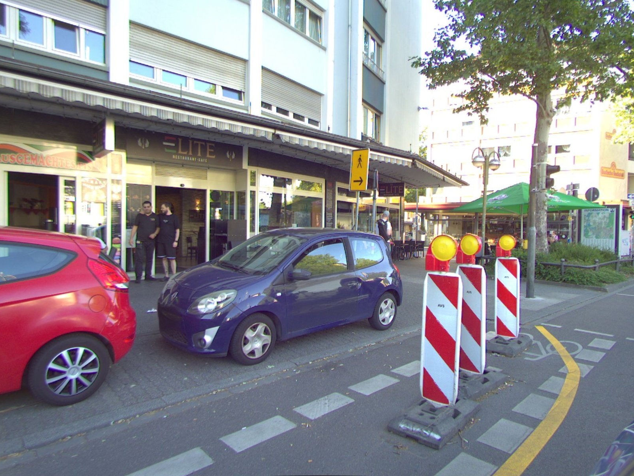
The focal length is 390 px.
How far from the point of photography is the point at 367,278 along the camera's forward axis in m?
5.58

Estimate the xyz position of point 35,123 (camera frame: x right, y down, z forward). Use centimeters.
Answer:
(-555, -216, 777)

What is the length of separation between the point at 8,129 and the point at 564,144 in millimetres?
38083

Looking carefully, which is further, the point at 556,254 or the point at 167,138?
the point at 556,254

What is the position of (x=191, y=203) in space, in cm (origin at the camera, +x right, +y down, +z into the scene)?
(-523, -137, 1647)

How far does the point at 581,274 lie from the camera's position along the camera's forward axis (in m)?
10.4

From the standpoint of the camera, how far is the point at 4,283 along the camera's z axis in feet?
10.0

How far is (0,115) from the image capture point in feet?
24.3

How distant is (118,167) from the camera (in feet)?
28.9

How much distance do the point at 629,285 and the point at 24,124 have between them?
48.3 ft

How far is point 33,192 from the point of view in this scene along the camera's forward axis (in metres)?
12.6

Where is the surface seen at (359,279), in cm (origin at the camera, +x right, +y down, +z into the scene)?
(59, 55, 550)

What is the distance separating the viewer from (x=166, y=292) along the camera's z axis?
470 centimetres

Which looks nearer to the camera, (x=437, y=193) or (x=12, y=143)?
(x=12, y=143)

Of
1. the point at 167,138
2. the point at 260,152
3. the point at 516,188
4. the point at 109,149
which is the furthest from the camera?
the point at 516,188

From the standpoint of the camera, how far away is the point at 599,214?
606 inches

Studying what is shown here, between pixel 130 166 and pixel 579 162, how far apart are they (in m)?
31.4

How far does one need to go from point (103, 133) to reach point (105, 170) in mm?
1354

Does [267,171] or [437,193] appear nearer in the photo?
[267,171]

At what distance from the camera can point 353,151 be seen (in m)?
8.71

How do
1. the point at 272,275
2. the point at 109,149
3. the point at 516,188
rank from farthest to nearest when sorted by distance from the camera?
the point at 516,188 > the point at 109,149 > the point at 272,275

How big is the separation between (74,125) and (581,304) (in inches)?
435

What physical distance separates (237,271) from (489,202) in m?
13.0
